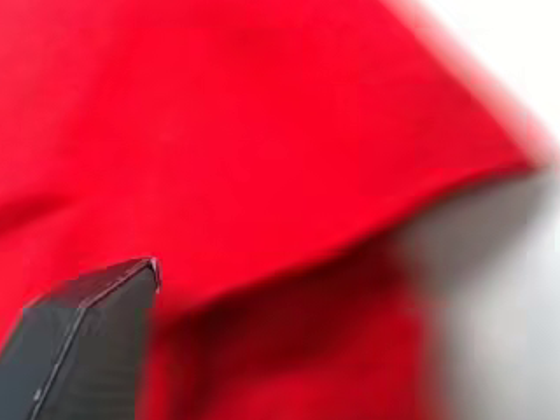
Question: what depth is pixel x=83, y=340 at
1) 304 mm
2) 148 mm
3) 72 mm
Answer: 3

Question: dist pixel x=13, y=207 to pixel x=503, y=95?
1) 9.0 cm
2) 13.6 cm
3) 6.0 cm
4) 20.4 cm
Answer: 2

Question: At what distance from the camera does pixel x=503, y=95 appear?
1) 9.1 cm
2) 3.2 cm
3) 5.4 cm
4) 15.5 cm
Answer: 4

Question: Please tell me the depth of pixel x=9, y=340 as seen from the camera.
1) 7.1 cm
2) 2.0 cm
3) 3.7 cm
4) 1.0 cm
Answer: 1

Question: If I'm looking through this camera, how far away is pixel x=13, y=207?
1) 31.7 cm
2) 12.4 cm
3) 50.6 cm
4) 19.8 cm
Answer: 4

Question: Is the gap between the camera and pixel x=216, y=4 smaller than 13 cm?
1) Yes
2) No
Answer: 2

